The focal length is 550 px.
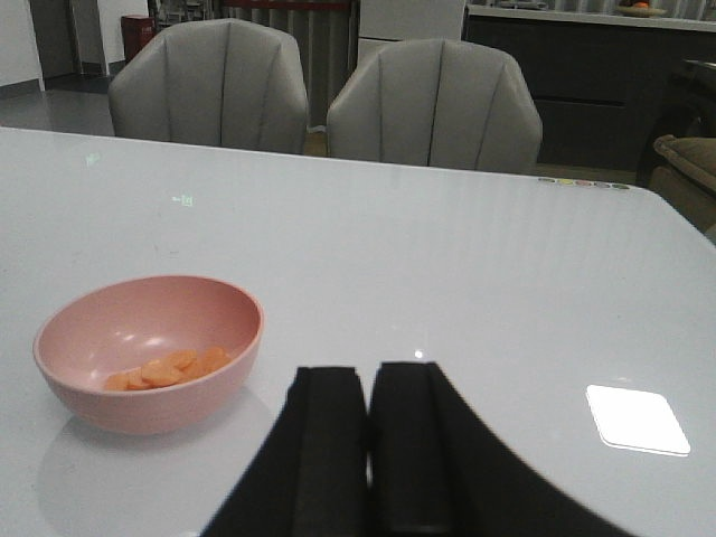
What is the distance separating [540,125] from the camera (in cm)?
116.2

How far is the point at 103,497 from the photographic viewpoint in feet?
0.995

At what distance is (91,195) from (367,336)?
17.63 inches

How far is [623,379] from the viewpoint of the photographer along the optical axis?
1.400 feet

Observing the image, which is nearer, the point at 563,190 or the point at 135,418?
the point at 135,418

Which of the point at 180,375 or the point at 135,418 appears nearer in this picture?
the point at 135,418

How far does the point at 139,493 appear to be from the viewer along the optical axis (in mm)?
306

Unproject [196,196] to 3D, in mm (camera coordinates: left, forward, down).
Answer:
(208, 722, -77)

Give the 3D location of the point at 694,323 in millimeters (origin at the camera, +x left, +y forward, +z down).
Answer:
(-310, 509, 63)

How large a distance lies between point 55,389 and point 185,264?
0.254 metres

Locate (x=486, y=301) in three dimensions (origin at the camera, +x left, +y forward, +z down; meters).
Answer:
(-0.123, 0.521, 0.044)

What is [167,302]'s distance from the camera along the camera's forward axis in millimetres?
409

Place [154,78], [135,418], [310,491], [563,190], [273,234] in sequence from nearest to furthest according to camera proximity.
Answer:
[310,491], [135,418], [273,234], [563,190], [154,78]

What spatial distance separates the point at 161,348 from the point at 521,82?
1053mm

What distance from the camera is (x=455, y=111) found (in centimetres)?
126.5

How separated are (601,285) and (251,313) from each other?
37.1cm

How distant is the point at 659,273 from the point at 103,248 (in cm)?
58.8

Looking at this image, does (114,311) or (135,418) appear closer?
(135,418)

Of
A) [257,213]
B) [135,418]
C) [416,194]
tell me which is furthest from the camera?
[416,194]

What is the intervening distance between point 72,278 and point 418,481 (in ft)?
1.688

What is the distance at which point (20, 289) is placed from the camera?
19.33 inches

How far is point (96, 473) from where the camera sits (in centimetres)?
31.7

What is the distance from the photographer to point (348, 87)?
1237 millimetres
